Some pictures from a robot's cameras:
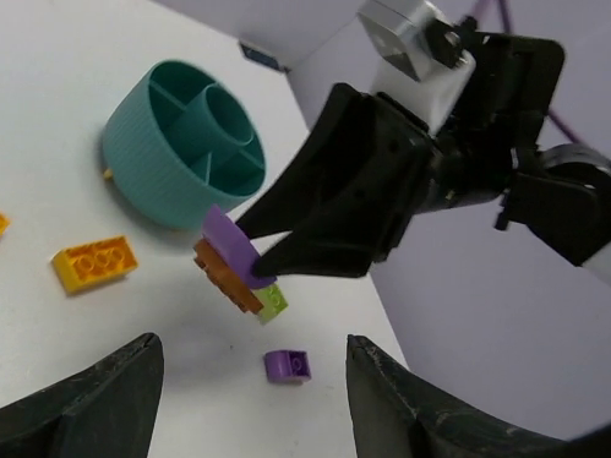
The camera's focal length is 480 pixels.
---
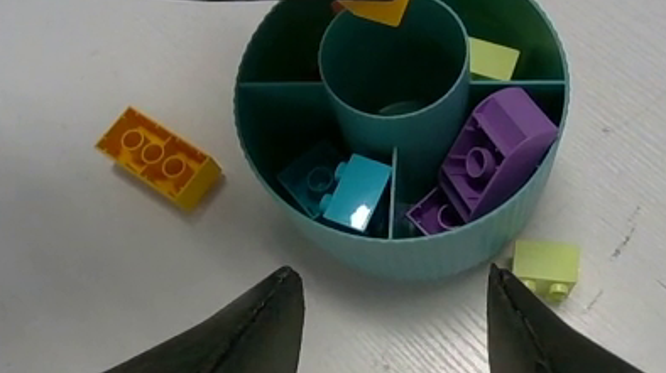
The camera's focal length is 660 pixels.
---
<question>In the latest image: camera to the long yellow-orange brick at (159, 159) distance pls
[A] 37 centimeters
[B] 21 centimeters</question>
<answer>A</answer>
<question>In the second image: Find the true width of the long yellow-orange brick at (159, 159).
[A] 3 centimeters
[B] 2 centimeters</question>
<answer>A</answer>
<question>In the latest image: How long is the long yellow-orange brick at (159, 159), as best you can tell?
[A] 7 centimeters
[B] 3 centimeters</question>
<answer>A</answer>
